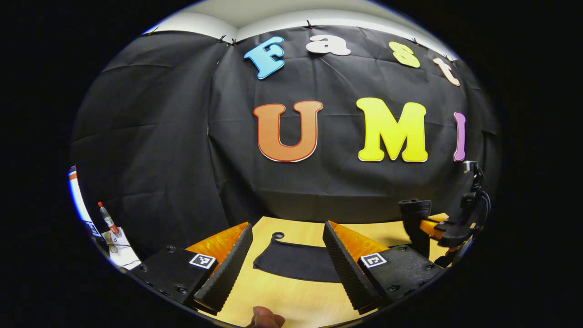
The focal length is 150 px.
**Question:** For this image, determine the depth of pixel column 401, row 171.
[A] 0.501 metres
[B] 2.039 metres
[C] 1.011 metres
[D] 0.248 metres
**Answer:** [A]

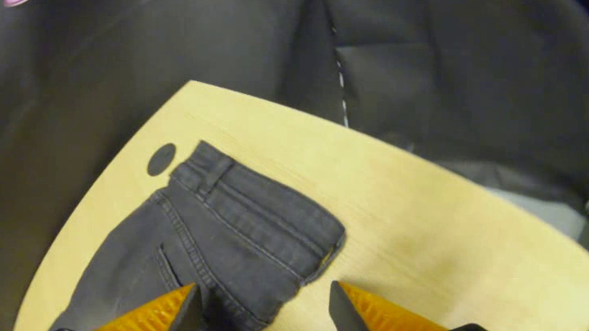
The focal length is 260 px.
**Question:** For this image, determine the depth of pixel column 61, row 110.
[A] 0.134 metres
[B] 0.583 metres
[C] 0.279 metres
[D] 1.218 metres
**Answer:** [C]

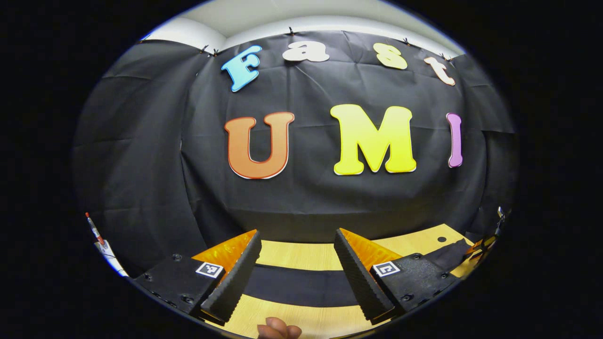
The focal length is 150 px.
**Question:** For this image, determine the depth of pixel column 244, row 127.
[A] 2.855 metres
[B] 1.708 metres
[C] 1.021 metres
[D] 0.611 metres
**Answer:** [D]

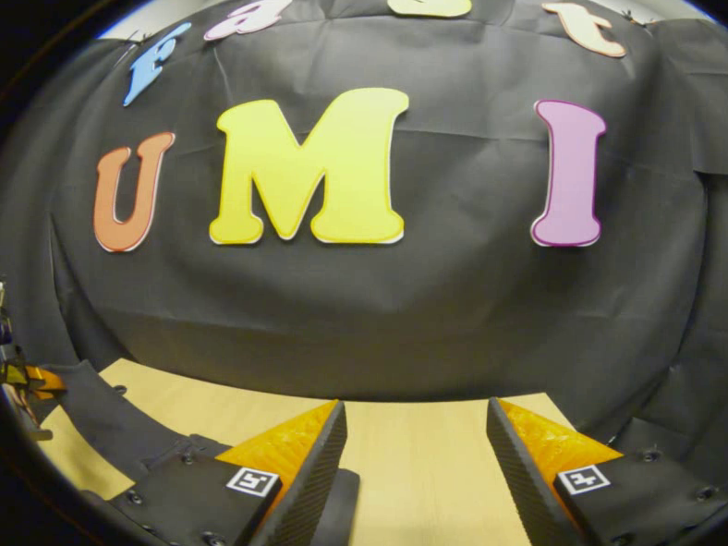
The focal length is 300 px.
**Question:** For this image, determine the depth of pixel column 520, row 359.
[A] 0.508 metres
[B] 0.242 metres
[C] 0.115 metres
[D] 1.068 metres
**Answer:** [A]

